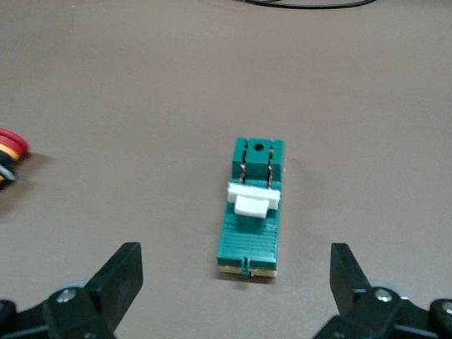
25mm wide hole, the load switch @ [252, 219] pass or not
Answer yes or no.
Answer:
No
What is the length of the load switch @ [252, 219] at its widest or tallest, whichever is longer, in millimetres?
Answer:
Probably 108mm.
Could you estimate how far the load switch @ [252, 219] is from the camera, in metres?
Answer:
0.246m.
